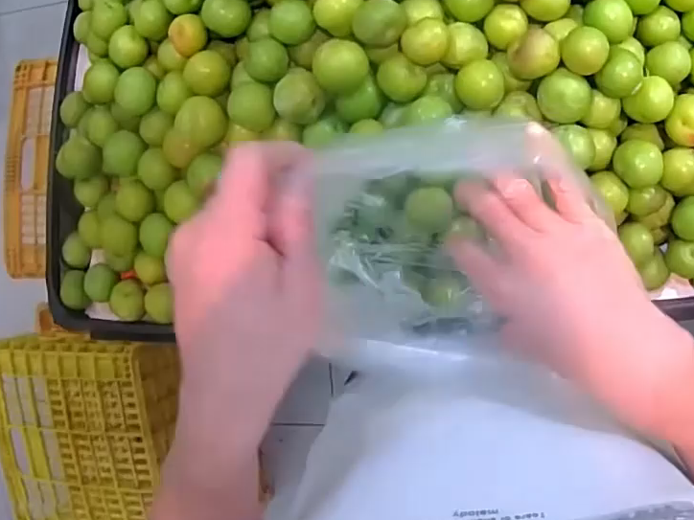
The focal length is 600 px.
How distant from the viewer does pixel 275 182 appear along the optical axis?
0.879ft

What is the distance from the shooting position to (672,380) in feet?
0.916

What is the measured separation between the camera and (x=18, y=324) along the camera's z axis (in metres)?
1.674

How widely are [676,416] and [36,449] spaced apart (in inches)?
42.21

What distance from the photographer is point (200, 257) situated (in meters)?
0.253

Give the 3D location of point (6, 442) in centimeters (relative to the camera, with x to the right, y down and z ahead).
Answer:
(-68.6, 36.7, 98.3)

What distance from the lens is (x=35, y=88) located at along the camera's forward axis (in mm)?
973

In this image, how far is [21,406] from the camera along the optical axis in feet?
3.174

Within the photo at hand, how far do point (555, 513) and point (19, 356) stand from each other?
1.026m

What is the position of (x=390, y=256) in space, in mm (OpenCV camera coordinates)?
(33, -3, 453)

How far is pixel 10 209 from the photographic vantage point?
0.976 metres

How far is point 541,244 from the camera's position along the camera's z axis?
31.8cm

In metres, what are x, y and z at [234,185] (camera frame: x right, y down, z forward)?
(-0.049, -0.030, 0.251)

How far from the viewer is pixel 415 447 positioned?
0.319m
